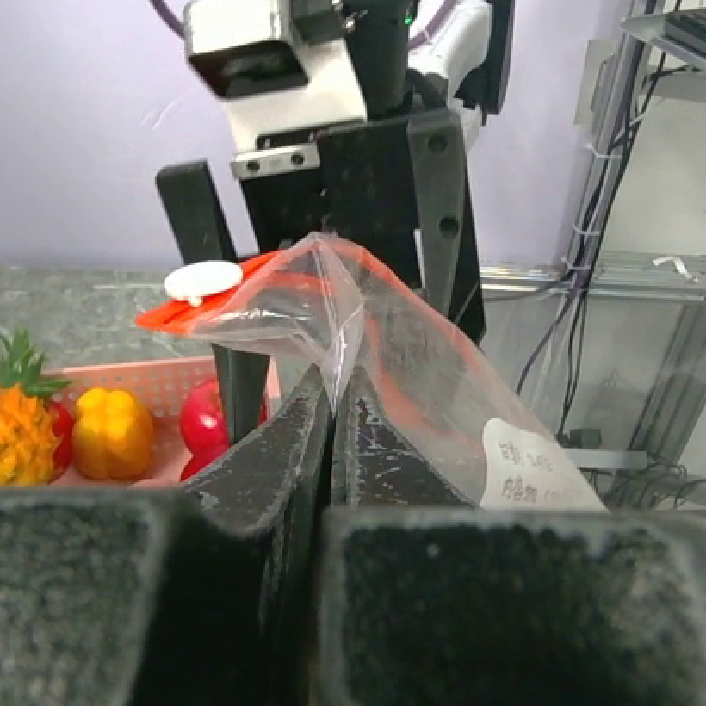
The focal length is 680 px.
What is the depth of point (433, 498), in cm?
7.8
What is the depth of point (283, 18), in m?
0.248
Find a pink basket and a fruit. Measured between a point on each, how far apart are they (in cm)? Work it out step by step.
Pink basket: at (161, 386), depth ≈ 65.0 cm
Fruit: at (116, 434), depth ≈ 57.6 cm
Offset across the image ≈ 3.6 cm
Depth offset = 65.0 - 57.6 = 7.4 cm
Straight-line distance = √(offset across the image² + depth offset²) = √(3.6² + 7.4²) = 8.2 cm
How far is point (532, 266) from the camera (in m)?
0.958
